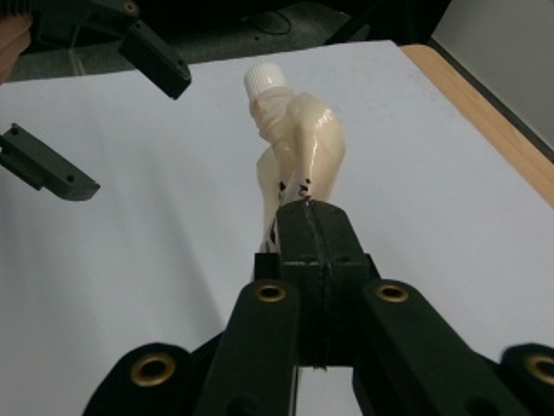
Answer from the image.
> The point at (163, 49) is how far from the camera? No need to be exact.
20 centimetres.
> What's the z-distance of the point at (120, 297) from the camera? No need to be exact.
27 centimetres.
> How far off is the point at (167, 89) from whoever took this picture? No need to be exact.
22 centimetres.
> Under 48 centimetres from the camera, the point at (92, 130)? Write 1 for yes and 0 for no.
1
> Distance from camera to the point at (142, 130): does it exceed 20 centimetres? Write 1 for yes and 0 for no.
1
